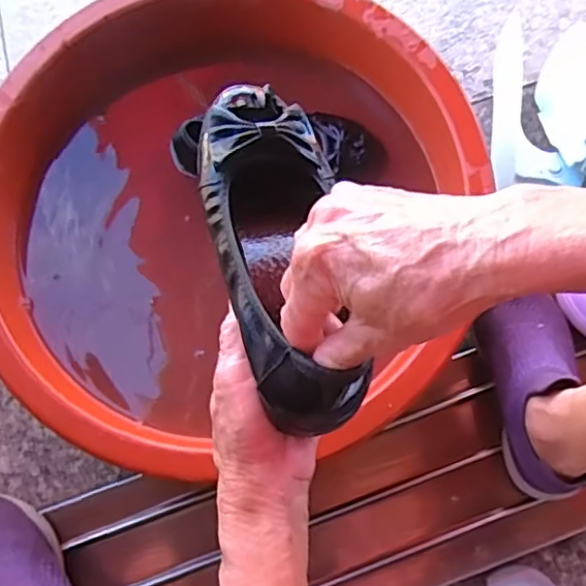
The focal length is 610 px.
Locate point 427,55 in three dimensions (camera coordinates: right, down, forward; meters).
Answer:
(0.140, -0.247, 0.636)

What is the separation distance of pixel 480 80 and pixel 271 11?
28.5 centimetres

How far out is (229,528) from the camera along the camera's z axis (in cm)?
33.2

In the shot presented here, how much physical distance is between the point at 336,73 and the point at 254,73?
9.9 centimetres

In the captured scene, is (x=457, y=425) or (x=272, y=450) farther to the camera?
(x=457, y=425)

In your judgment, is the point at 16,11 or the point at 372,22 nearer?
the point at 372,22

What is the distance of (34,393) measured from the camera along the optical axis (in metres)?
0.59

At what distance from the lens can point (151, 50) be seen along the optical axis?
707 millimetres

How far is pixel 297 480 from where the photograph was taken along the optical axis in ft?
1.17

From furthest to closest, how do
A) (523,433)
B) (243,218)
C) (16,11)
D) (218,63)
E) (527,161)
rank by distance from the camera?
(16,11), (218,63), (527,161), (523,433), (243,218)

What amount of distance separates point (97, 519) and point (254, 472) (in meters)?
0.48

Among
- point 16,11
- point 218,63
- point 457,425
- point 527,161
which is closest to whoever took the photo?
point 527,161

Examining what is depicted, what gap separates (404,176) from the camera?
0.69m

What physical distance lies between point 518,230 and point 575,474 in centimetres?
40.7

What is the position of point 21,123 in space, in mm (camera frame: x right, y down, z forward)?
(-294, -183, 673)

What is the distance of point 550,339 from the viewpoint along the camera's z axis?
2.007 feet

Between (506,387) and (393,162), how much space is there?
277mm

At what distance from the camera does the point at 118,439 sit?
0.59 m

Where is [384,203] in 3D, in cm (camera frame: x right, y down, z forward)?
(4.1, -4.0, 27.1)

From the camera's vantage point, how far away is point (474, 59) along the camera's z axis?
2.629 ft

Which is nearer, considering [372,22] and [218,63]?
[372,22]

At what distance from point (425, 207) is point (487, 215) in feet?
0.09

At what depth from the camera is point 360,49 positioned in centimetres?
67.4
